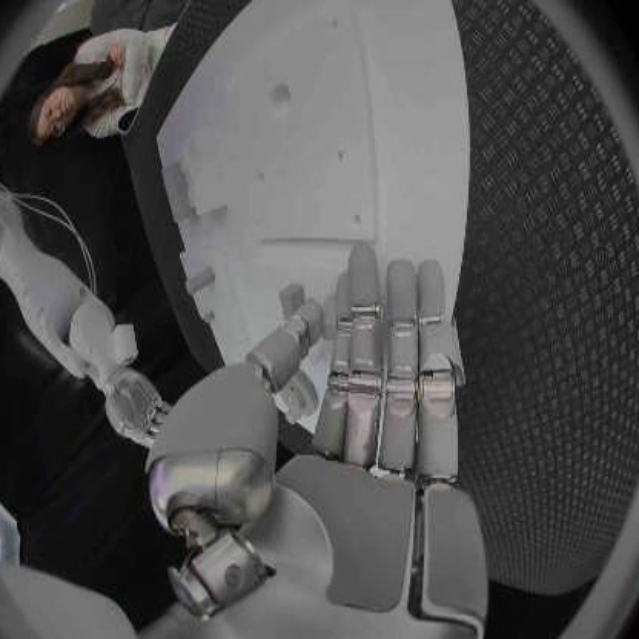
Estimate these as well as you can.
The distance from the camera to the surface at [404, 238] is 114 millimetres.
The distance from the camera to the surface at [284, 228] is 155 millimetres.
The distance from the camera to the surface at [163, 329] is 1029 millimetres.
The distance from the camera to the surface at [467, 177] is 82 millimetres.
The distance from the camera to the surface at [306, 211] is 138 millimetres.
